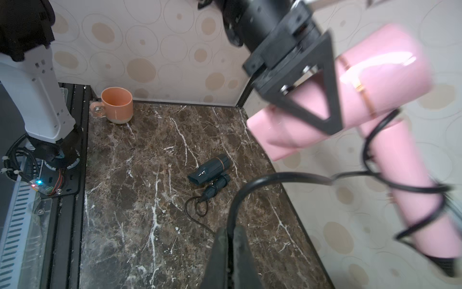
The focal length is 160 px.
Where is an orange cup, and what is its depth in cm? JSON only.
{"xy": [117, 106], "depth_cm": 52.6}
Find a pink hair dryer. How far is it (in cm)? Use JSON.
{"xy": [382, 70], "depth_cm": 13.1}
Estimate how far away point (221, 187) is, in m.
0.599
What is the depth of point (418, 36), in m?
0.411
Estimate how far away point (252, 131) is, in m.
0.216
